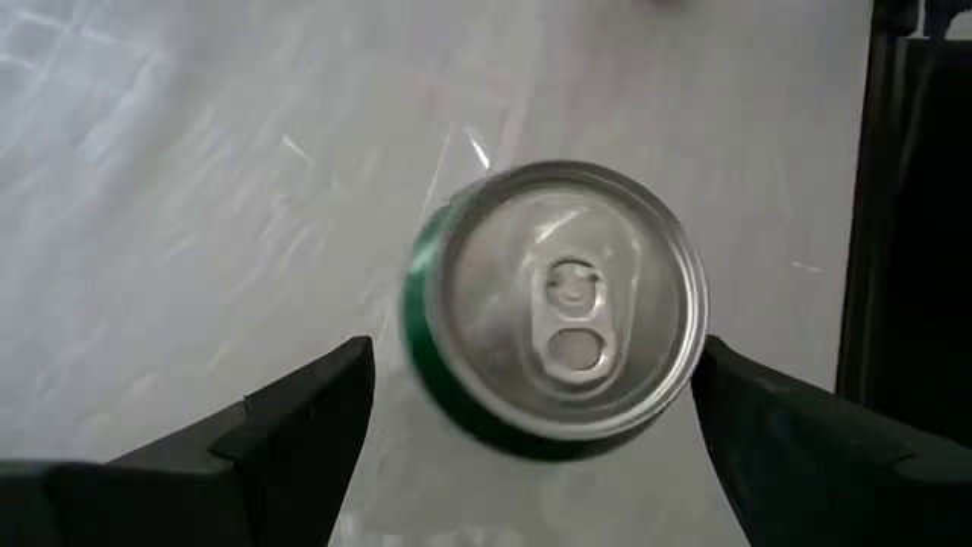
Distance from the fingertips to the can: 1.9 cm.
